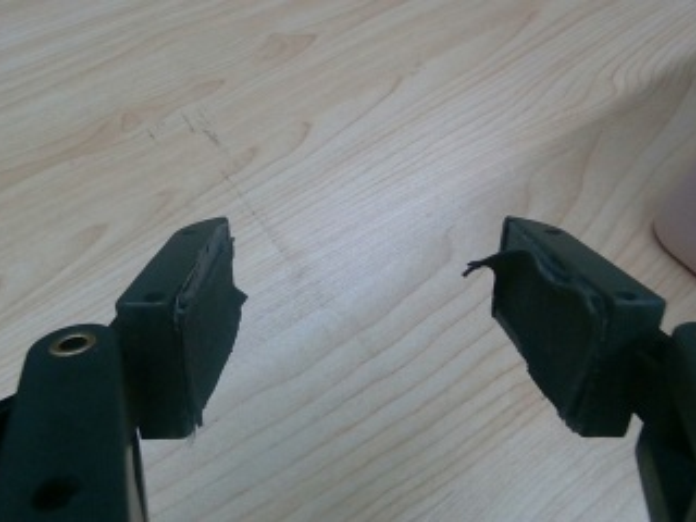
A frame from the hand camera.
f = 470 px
Query: I want to know how far the point at x=642, y=79 is from the camera. Answer in inches. Answer in JSON.
Result: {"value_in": 11.0}
Query: I want to know how far the point at x=199, y=486 is from the camera. Answer in inches. Answer in JSON.
Result: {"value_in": 6.5}
Query: I want to know how far the point at x=540, y=68 is from the camera. Answer in inches. Answer in JSON.
Result: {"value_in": 11.1}
Query: I want to know how far the point at x=638, y=327 is from the camera. Answer in inches. Answer in JSON.
Result: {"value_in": 3.0}
Query: I want to know how far the point at x=507, y=166 is from the camera. Answer in inches. Answer in JSON.
Result: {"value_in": 9.6}
Query: I want to know how far the point at x=203, y=105 is from the camera. Answer in inches. Answer in JSON.
Result: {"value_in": 10.3}
Query: What's the range from the camera to the point at x=490, y=390, in inches? Answer in JSON.
Result: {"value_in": 7.3}
Query: Roughly how far is the point at x=638, y=327 from the point at x=490, y=390 in the actual scene, in inches? Answer in JSON.
Result: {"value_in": 4.7}
